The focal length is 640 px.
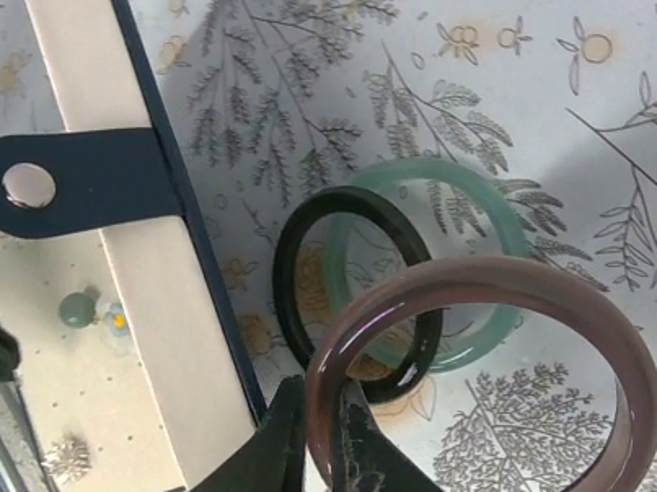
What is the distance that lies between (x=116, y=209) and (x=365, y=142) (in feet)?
0.389

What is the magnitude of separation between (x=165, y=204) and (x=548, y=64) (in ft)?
0.422

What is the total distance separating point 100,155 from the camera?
13.8 cm

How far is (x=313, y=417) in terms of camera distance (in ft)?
0.368

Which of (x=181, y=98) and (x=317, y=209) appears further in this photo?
(x=181, y=98)

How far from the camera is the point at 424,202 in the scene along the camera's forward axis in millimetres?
223

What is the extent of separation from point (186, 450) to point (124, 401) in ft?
0.442

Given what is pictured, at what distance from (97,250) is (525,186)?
6.57 inches

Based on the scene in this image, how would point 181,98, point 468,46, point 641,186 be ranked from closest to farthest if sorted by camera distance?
point 641,186
point 468,46
point 181,98

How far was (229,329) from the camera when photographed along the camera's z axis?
14.2 centimetres

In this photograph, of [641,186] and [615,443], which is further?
[641,186]

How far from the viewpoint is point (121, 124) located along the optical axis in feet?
0.481

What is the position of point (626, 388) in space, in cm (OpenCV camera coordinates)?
(6.0, 2.9, 12.6)

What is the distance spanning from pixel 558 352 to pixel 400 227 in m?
0.064

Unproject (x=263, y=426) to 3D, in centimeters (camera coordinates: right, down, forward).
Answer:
(-1.1, 3.1, 10.8)

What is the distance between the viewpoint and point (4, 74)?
34.1cm

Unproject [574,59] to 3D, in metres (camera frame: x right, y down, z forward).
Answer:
(0.074, -0.056, 0.199)

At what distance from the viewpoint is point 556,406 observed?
20.2 centimetres

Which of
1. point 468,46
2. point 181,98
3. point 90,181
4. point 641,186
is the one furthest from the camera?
point 181,98

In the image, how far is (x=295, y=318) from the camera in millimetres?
245

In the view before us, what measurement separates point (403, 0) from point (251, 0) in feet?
0.214

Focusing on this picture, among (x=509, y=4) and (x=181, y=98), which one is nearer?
(x=509, y=4)

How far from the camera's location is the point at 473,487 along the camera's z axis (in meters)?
0.216
